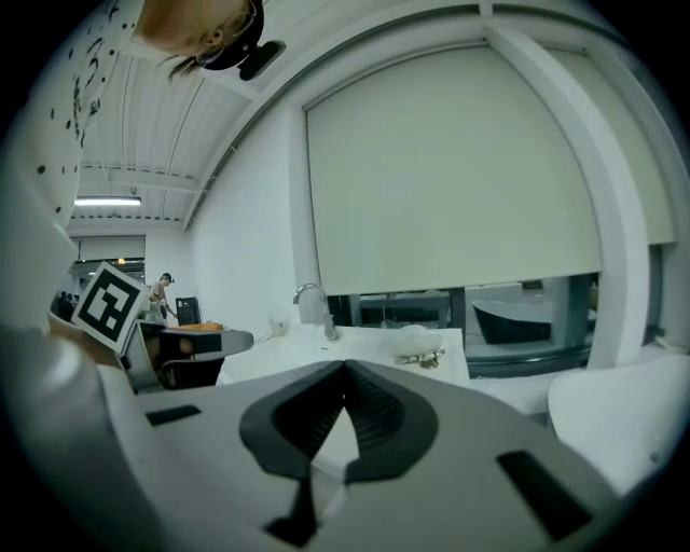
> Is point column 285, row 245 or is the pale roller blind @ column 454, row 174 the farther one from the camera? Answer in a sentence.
Looking at point column 285, row 245 and the pale roller blind @ column 454, row 174, the one further back is point column 285, row 245.
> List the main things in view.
Gripper, faucet, sink, window blinds, square marker, people
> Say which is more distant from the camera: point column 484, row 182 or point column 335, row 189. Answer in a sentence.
Of point column 484, row 182 and point column 335, row 189, the more distant from the viewpoint is point column 335, row 189.
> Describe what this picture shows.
A fisheye view over a gripper's dark jaws shows a white sink with a curved faucet beside a window with its blind mostly lowered, with people to the left.
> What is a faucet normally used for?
It is used to turn a flow of water on and off.
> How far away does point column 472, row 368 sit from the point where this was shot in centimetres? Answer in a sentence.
The distance from the camera to point column 472, row 368 comes out to 68.6 cm.
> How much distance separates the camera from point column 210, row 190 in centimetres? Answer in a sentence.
Measured from the camera, point column 210, row 190 is 179.5 cm away.
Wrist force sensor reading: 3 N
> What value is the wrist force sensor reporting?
3 N
